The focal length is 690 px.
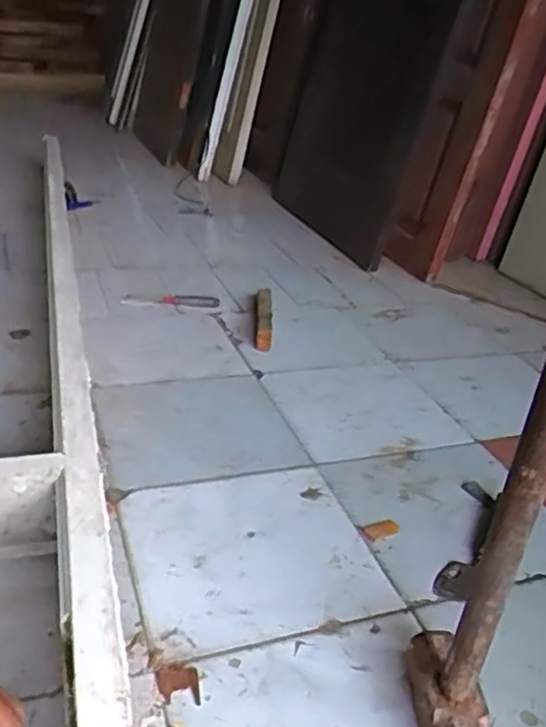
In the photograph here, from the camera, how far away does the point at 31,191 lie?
2257mm

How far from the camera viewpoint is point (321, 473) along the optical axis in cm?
107.5

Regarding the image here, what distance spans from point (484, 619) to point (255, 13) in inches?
84.14

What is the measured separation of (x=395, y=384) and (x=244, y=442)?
0.39 meters

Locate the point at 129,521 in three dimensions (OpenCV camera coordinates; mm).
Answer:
(-194, 214, 933)

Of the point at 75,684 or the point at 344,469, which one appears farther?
the point at 344,469

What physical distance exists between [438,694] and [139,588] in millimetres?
370

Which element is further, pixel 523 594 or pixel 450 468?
pixel 450 468

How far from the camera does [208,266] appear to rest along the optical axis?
1.97 meters

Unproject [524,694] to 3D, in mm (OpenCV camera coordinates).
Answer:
(278, 368, 732)

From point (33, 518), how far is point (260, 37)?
2.04 m

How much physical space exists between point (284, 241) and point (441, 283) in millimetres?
524

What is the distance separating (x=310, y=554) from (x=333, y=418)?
0.35m

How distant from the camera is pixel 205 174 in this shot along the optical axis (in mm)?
2684

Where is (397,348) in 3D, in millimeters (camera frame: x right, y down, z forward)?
(274, -32, 1504)

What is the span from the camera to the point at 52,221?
169.4 centimetres

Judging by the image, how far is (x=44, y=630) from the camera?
0.75 meters

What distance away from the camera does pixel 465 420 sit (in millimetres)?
1231

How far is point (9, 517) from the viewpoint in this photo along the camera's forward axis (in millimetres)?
800

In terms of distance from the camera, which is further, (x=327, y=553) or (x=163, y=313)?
(x=163, y=313)

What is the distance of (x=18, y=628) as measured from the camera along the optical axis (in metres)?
0.77

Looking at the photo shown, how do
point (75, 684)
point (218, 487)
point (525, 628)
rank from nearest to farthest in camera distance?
point (75, 684) → point (525, 628) → point (218, 487)

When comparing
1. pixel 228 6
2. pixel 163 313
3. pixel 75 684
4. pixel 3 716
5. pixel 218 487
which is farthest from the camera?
pixel 228 6
